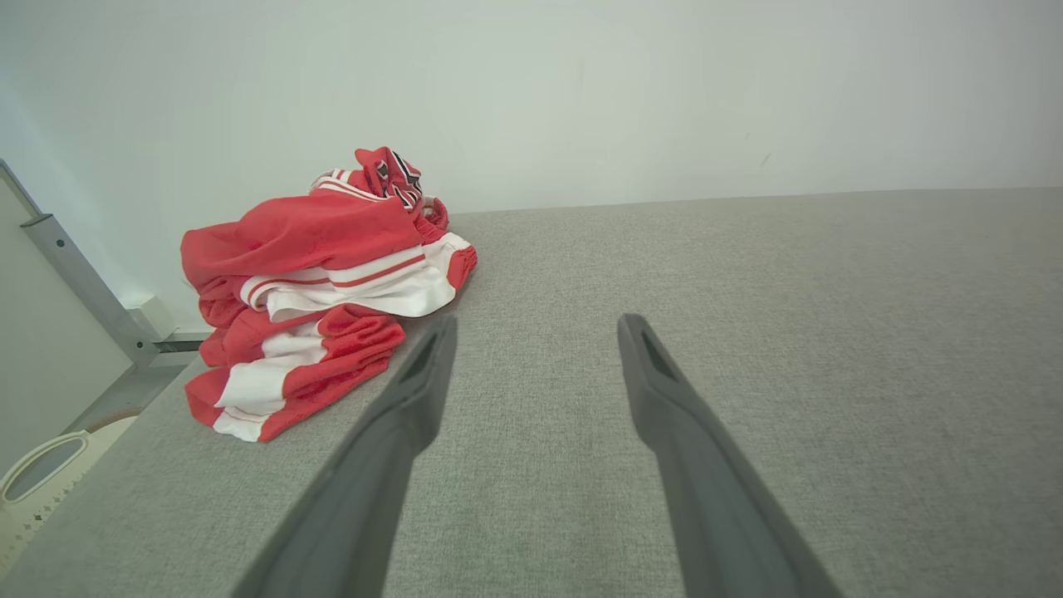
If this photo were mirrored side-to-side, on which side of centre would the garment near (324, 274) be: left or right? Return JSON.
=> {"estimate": "right"}
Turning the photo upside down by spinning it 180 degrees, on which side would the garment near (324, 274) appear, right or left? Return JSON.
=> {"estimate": "right"}
